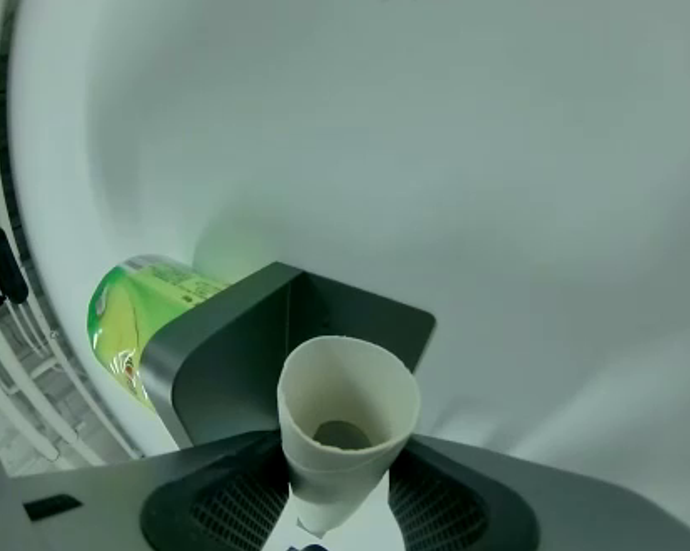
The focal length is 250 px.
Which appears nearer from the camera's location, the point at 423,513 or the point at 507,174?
the point at 423,513

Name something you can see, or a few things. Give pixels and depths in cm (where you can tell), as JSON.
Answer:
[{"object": "old bare cardboard tube", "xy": [343, 413]}, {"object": "holder", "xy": [294, 324], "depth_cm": 14.9}]

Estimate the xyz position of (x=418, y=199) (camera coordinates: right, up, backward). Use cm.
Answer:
(3.2, 3.3, -10.8)

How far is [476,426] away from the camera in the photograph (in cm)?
13.5

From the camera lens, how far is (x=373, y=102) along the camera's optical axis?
0.099 meters

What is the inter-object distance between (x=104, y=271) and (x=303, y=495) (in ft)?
1.202

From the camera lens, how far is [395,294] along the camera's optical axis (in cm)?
12.8

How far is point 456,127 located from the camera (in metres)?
0.091

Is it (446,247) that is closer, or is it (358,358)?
(358,358)

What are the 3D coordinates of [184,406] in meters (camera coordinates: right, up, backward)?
(-0.059, -0.047, -0.076)

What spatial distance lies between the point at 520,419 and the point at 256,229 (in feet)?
0.648

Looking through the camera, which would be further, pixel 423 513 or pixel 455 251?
pixel 455 251

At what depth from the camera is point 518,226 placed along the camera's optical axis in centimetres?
9.5

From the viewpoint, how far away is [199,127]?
133mm

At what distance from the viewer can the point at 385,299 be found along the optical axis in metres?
0.130

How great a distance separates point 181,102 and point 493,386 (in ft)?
0.835

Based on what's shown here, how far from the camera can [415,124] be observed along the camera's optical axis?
0.318 ft

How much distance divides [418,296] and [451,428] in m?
0.100
